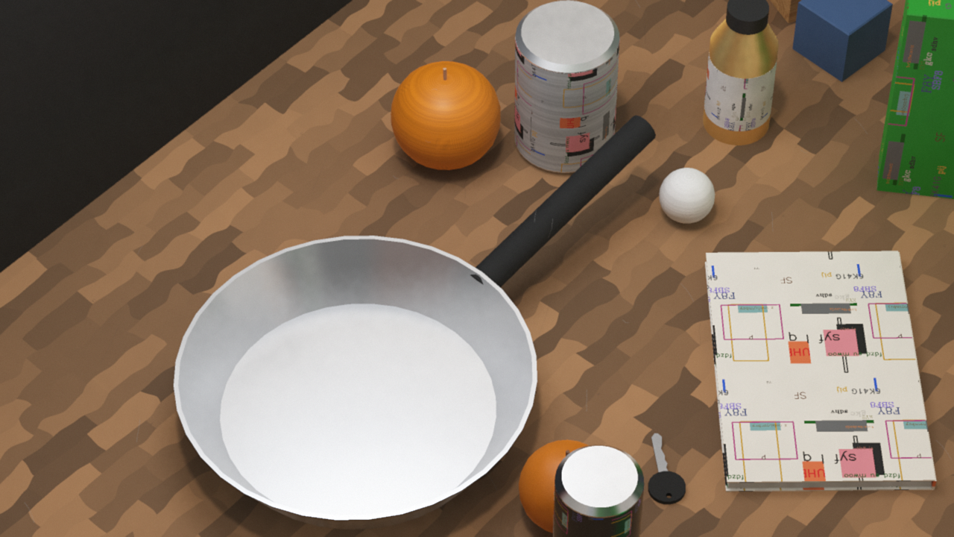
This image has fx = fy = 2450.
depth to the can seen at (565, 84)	1.72 meters
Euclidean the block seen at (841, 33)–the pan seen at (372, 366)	0.45 meters
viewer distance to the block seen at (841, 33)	1.82 meters
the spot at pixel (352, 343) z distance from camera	1.69 meters
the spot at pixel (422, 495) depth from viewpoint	1.60 meters
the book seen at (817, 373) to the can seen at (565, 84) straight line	0.27 meters
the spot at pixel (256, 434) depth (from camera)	1.63 meters
